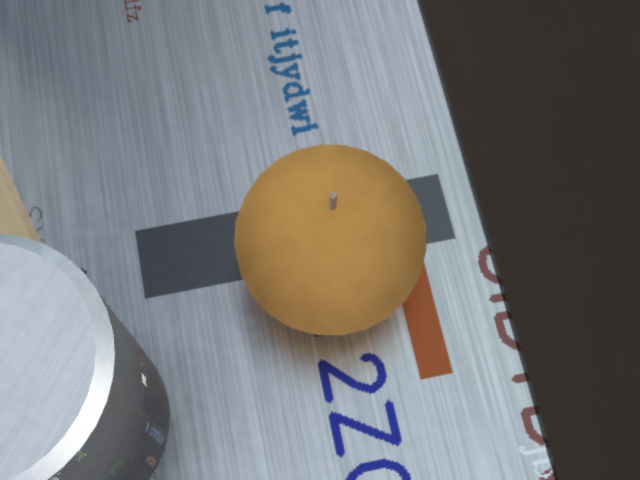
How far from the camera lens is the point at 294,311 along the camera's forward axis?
1.014 feet

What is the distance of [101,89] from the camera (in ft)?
1.27

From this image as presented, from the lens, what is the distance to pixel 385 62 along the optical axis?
0.39 meters

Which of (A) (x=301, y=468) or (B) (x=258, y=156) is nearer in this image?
(A) (x=301, y=468)

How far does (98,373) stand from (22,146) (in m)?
0.17

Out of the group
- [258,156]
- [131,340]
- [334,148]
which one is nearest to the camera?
[131,340]

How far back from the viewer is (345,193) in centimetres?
30.3

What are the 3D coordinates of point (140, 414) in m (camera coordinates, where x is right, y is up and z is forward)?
(-0.055, -0.054, 0.279)

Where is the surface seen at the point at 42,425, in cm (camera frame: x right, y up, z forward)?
(-7.0, -4.7, 23.0)

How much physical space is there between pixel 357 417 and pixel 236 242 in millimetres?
81

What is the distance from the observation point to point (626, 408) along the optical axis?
0.63m

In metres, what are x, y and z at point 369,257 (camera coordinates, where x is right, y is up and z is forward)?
(0.016, -0.006, 0.300)

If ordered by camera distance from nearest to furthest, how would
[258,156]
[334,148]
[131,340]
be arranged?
1. [131,340]
2. [334,148]
3. [258,156]

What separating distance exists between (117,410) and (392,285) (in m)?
0.10

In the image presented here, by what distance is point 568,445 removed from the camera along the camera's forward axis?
0.78 meters

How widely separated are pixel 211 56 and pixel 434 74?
0.318 ft

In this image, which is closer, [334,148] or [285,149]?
[334,148]

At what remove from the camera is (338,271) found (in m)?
0.30

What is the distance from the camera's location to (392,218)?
0.30 m

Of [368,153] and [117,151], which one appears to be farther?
[117,151]

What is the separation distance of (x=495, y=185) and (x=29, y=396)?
0.67 m

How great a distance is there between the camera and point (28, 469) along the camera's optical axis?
0.741 ft

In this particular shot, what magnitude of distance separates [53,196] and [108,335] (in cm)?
14.6
